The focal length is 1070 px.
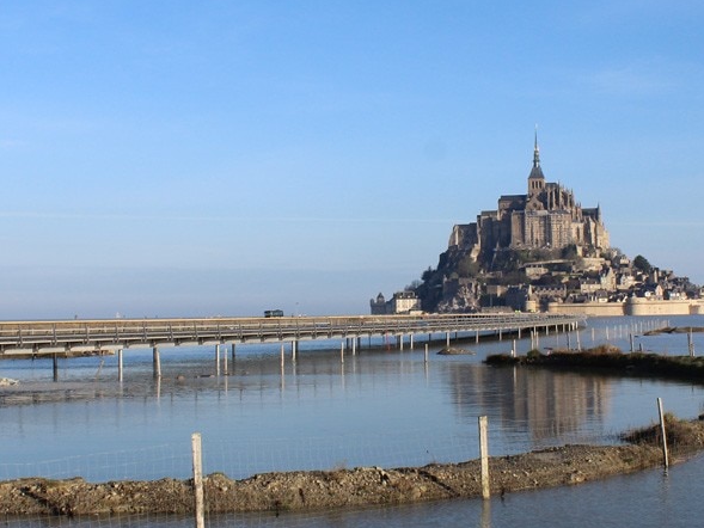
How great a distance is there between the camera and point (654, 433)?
103 feet

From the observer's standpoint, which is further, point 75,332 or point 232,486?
point 75,332

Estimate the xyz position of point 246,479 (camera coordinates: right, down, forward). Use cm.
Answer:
(-236, 489, 2428)

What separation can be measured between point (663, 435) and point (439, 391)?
94.9ft

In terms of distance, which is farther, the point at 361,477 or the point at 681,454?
the point at 681,454

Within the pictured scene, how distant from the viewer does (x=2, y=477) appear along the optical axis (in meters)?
28.8

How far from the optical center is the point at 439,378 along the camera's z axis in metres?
67.2

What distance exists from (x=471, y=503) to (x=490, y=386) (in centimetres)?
3633

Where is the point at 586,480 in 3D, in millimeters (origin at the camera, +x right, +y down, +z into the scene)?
(5692, 5272, 25811)

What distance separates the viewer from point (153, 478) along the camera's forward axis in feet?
91.0

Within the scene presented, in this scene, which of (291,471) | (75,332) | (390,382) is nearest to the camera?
(291,471)

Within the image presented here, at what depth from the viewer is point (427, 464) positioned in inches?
1139

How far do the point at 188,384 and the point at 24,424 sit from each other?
22.5 meters

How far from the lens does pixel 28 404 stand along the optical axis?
167 ft

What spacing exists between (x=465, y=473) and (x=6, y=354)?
53571 millimetres

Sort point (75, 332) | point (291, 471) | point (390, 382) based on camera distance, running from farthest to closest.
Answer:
point (75, 332) > point (390, 382) > point (291, 471)

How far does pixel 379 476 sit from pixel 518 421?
1813cm

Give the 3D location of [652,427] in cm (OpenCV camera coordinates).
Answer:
(926, 504, 3270)

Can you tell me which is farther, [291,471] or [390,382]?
[390,382]

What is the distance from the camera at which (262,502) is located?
23066 millimetres

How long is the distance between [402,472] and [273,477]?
9.93 ft

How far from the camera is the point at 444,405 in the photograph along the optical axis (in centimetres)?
4876

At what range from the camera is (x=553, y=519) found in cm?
2201
